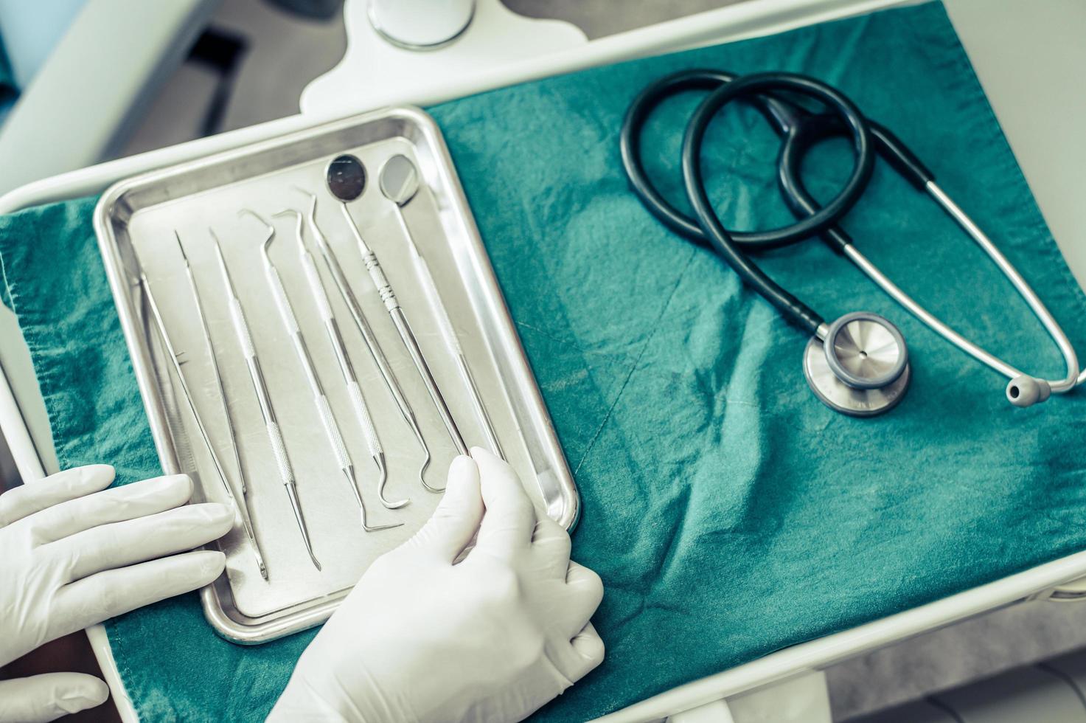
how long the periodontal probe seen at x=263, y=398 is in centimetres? 16.4
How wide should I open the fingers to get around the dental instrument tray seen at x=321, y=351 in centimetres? 17.7
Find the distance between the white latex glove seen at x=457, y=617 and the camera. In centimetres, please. 47.7
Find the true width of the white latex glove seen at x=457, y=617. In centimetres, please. 9.0
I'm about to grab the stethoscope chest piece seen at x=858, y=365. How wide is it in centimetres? 4.9
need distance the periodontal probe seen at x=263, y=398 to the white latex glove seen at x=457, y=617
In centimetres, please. 13.9
